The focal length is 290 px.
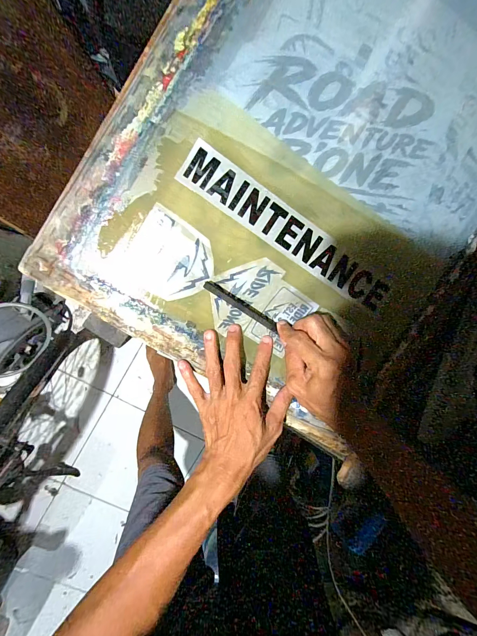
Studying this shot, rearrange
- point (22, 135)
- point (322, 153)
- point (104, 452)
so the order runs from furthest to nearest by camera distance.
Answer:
point (104, 452) → point (22, 135) → point (322, 153)

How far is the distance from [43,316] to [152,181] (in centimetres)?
74.2

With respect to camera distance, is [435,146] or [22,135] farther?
[22,135]

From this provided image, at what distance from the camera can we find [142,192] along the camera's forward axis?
319 millimetres

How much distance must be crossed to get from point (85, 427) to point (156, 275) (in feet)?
3.379

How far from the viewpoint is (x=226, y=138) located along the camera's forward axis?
32.1 centimetres

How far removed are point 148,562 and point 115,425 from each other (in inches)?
37.61

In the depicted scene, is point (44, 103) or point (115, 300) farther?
point (44, 103)

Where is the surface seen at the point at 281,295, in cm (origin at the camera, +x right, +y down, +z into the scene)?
(5.2, -2.7, 35.4)

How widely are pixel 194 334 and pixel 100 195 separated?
18.3cm

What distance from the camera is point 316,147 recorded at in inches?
13.79

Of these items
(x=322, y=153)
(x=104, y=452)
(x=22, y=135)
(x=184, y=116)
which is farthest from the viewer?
(x=104, y=452)

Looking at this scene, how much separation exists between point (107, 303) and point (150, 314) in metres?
0.050

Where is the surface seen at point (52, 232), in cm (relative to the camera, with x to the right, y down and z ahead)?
(-20.2, -9.3, 31.5)

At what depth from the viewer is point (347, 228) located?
1.136 feet

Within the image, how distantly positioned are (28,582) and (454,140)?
1.912 metres

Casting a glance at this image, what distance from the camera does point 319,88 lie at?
0.347m

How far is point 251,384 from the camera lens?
0.337 meters

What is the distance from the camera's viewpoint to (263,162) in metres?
0.331

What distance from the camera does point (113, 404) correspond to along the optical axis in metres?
1.106

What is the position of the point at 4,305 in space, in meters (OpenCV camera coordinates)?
(-0.637, -0.034, 0.791)

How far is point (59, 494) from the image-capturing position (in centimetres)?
114.1
